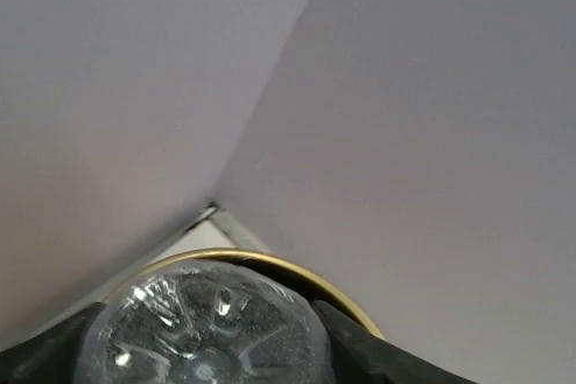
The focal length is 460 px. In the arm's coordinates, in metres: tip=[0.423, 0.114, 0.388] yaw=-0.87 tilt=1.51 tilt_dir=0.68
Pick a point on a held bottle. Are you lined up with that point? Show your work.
Held bottle: pixel (201, 383)
Where the gripper would land if lowered vertically: (206, 310)
Offset right in the image ≈ -0.004 m
Offset up in the image ≈ -0.028 m
Image right, in the arm's axes = (cos(yaw), sin(yaw)) = (cos(-0.87), sin(-0.87)) = (0.645, -0.764)
Image up, in the arm's axes = (-sin(yaw), cos(yaw)) = (0.764, 0.645)
Move = offset right × image right + offset up × image up = -0.004 × (0.645, -0.764) + (-0.028) × (0.764, 0.645) = (-0.024, -0.015) m
Goal = tip + move = (0.423, 0.114) + (-0.024, -0.015) = (0.399, 0.099) m
Length of the move = √((-0.024)² + (-0.015)²) = 0.028 m
Lined up (within 0.02 m)? 0.028 ≥ 0.02, so no
